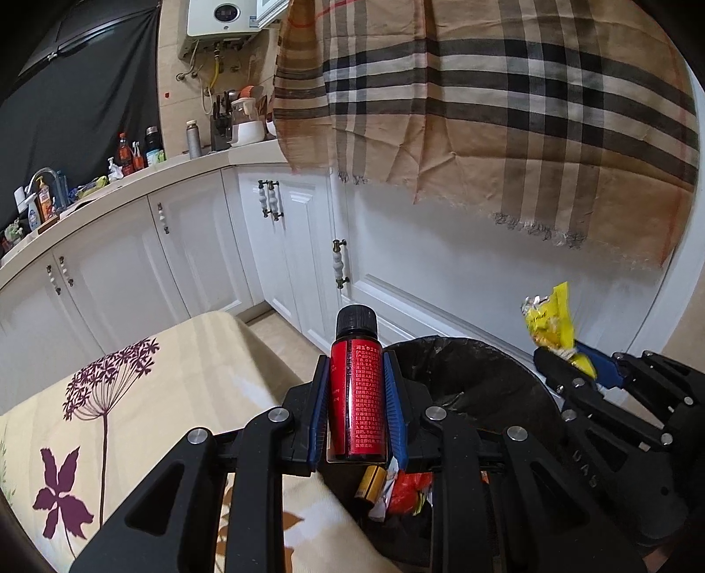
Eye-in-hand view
Question: What's the red bottle at pixel (356,407)'s width? A rough figure will do.
Answer: 2 cm

Question: Based on this photo, what's the distance between the plaid cloth at pixel (547,116) and the red bottle at pixel (356,407)? A rough figure will do.
Answer: 28 cm

Question: Depth to the plaid cloth, please. A rough figure will do.
Answer: 16 cm

